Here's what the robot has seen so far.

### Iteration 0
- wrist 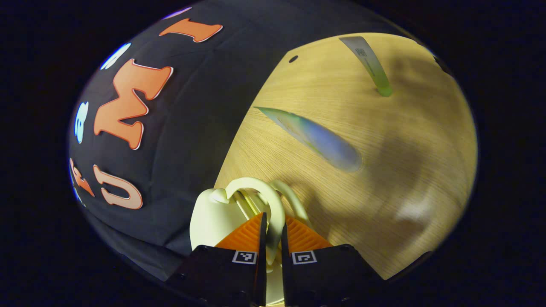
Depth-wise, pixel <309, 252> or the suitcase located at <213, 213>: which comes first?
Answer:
Pixel <309, 252>

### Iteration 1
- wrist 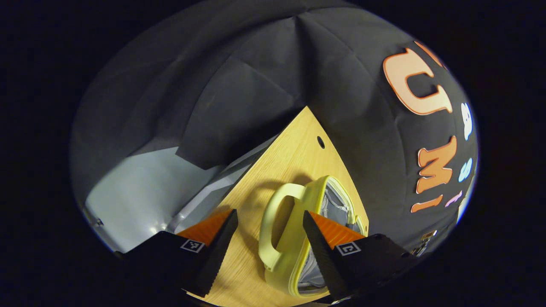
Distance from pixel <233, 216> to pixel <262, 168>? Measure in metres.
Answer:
Around 0.106 metres
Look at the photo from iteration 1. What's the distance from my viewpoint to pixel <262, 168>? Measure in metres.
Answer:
Around 0.219 metres
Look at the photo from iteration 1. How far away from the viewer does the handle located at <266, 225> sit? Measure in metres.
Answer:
Around 0.147 metres
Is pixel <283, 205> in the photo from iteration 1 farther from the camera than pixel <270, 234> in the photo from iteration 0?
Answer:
Yes
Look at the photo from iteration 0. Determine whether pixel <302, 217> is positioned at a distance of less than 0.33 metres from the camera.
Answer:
Yes
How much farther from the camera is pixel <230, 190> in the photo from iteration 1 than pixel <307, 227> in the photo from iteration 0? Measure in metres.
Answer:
0.058 metres
